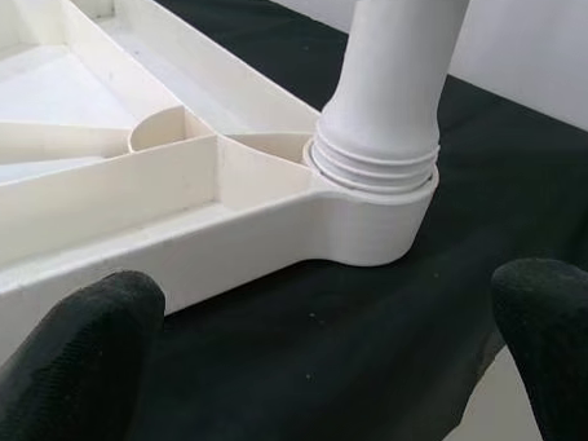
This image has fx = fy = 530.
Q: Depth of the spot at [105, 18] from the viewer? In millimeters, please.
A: Estimated at 428mm.
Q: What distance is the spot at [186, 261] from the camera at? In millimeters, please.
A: It's about 185mm away.
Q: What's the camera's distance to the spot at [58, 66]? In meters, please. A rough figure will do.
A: About 0.35m.
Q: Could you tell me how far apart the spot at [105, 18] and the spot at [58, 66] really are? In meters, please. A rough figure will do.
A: It's about 0.10m.
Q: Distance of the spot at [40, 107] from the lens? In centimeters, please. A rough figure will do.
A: Roughly 31cm from the viewpoint.
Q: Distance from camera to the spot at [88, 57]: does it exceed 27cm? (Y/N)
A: Y
